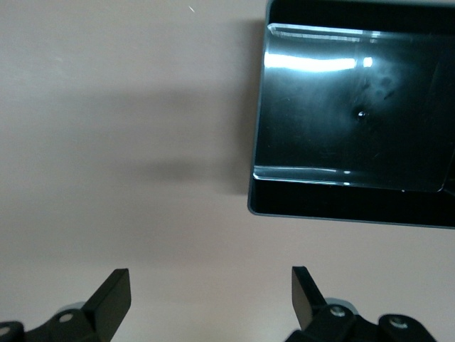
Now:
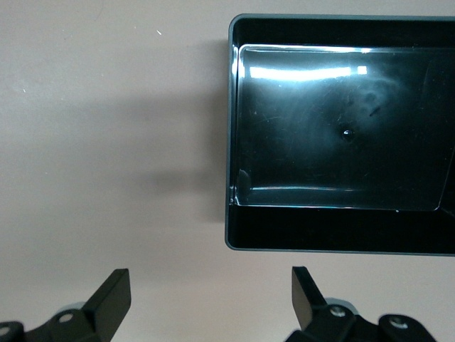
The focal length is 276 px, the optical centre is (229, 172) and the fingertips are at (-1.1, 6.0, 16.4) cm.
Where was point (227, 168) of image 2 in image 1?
[254, 142]
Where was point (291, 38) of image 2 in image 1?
[318, 20]
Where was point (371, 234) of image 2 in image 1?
[379, 208]
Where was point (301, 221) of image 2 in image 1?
[315, 194]
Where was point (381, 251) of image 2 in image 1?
[389, 222]
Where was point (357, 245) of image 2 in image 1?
[367, 216]
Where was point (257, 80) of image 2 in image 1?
[282, 60]
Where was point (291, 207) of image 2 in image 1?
[305, 182]
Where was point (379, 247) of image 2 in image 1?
[387, 219]
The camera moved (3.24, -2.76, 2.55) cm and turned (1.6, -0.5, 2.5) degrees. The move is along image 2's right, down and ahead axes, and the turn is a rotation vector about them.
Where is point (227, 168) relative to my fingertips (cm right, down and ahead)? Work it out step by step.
Match in image 1: (254, 142)
Lens distortion: small
With the camera's turn undone = (254, 142) rotated by (-1.6, 0.5, -2.5) degrees = (255, 149)
Shift in x = 255 - 227 = 28 px
Pixels from centre = 255 - 229 = 26 px
Depth = (focal length * move right - pixels from centre * move ahead) / shift = (276 * 3.24 - 26 * 2.55) / 28 = (894.24 - 66.3) / 28 = 827.94 / 28 = 29.6 cm
Right of the camera = (x - centre x) * depth / focal length = (227 - 229) * 29.6 / 276 = -0.2 cm
Down from the camera = (y - centre y) * depth / focal length = (168 - 172) * 29.6 / 276 = -0.4 cm
Offset = (right, down, depth) - fingertips = (-0.2, -0.4, 29.6) - (-1.1, 6.0, 16.4) = (0.9, -6.4, 13.2) cm
Between the fingers? no
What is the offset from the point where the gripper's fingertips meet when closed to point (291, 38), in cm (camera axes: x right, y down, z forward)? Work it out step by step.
Match in image 1: (318, 20)
Lens distortion: small
With the camera's turn undone = (318, 20) rotated by (-1.6, 0.5, -2.5) degrees = (313, 26)
Shift in x = 313 - 291 = 22 px
Pixels from centre = 313 - 229 = 84 px
Depth = (focal length * move right - pixels from centre * move ahead) / shift = (276 * 3.24 - 84 * 2.55) / 22 = (894.24 - 214.2) / 22 = 680.04 / 22 = 30.9 cm
Right of the camera = (x - centre x) * depth / focal length = (291 - 229) * 30.9 / 276 = 6.9 cm
Down from the camera = (y - centre y) * depth / focal length = (38 - 172) * 30.9 / 276 = -15.0 cm
Offset = (right, down, depth) - fingertips = (6.9, -15.0, 30.9) - (-1.1, 6.0, 16.4) = (8.0, -21.0, 14.5) cm
Between the fingers? no
